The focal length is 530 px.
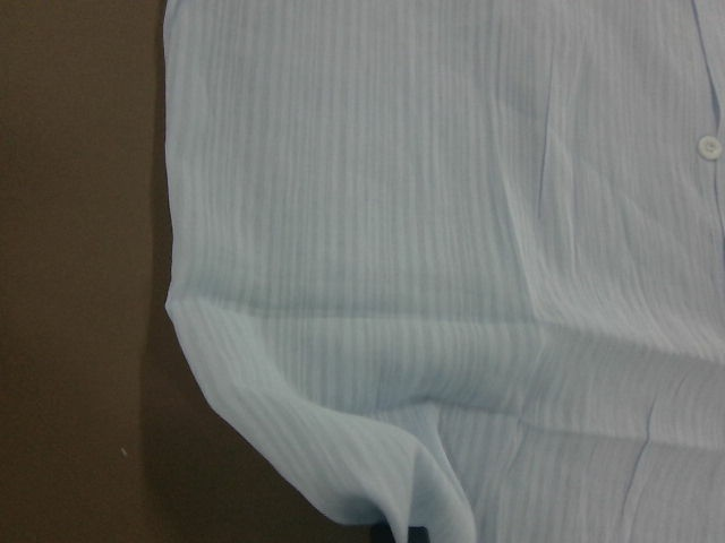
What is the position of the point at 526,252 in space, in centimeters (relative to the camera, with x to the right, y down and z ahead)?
(7.1, -0.9, 22.8)

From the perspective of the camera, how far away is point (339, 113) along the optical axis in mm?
226

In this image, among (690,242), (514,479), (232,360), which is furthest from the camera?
(690,242)

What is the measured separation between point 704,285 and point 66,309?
0.889 ft

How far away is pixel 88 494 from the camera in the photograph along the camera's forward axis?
178 mm

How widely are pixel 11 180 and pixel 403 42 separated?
0.17 metres

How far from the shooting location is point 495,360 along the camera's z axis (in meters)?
0.21

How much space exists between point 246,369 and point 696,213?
0.22 meters

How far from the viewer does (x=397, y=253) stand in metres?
0.22

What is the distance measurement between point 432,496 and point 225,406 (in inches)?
2.83

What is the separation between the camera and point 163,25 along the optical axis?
0.22 meters

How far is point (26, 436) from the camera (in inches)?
7.01

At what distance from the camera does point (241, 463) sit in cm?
19.0

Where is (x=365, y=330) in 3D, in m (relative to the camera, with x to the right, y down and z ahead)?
(0.001, 0.022, 0.208)

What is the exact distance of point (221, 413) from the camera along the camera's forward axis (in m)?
0.17

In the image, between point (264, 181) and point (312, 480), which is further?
point (264, 181)

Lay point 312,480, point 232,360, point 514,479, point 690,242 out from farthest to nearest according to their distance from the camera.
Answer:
point 690,242
point 514,479
point 232,360
point 312,480

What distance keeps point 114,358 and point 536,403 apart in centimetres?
16.3

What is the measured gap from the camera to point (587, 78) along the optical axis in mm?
256

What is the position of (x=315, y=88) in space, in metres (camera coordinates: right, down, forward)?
(-0.020, -0.080, 0.226)

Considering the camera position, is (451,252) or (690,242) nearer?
(451,252)

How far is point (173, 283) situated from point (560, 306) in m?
0.16

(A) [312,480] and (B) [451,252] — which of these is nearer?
(A) [312,480]
